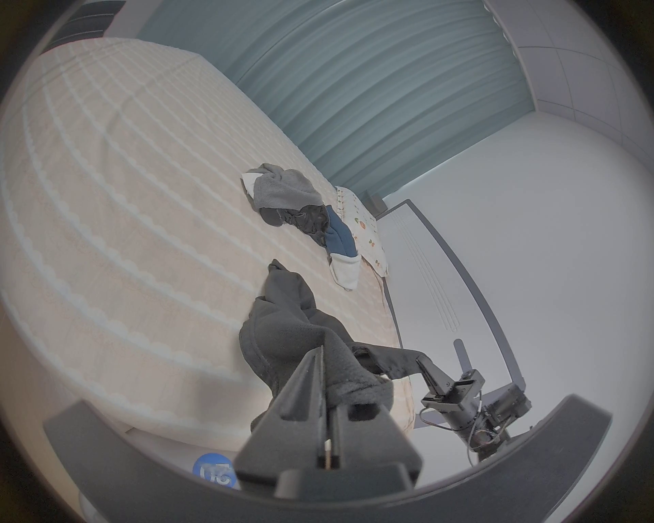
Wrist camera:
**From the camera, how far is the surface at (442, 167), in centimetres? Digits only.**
136.1

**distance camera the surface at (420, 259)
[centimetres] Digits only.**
95.6

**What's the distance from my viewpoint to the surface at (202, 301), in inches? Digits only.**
8.8

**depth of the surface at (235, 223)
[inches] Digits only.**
13.7

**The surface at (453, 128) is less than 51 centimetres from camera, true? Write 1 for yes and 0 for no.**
0

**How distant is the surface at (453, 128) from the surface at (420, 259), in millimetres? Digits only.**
1392

